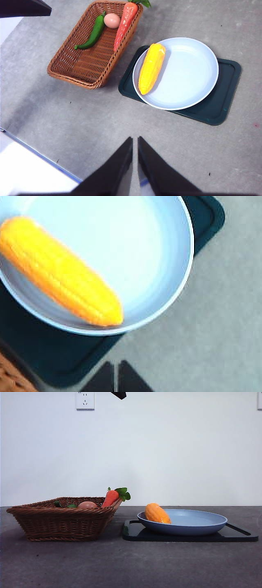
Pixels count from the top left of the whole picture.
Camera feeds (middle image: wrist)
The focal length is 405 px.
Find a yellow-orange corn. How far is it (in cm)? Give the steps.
Pixel: (58, 271)
Endpoints: (2, 224), (118, 324)
Apparent size = sqrt((118 - 2)^2 + (324 - 224)^2) = 153 px
Physical size ≈ 14.1 cm
Depth = focal length * physical size / apparent size = 405 * 14.1 / 153 = 37.3 cm
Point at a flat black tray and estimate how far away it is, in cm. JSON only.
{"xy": [48, 355], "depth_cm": 37.6}
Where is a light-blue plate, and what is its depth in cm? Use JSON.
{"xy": [119, 203], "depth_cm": 43.9}
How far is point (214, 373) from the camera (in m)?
0.40
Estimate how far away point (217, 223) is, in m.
0.45
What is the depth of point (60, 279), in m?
0.36
